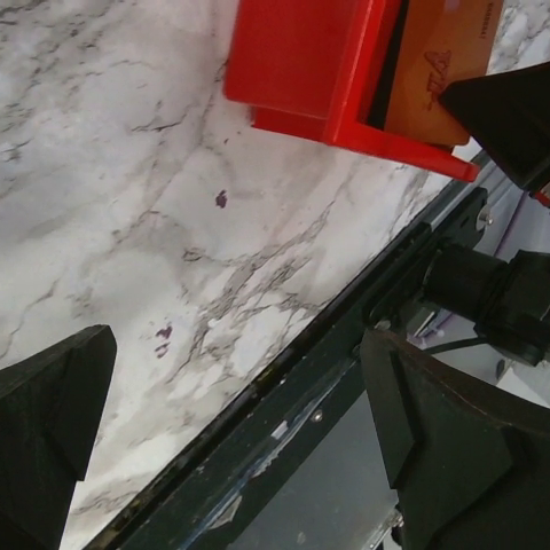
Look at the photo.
Question: Is the red plastic bin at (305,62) sitting left or right of the fingertips? Return JSON.
Answer: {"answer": "right"}

Question: Distance of the red plastic bin from the lens? Report lengths in metres. Return JSON.
Answer: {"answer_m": 0.171}

Question: Distance the end effector must still advance to draw even with the thin orange-gold card? Report lengths in metres. Return JSON.
Answer: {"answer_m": 0.174}

Question: Please say if the thin orange-gold card is on the left or right of the tool. Return JSON.
Answer: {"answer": "right"}

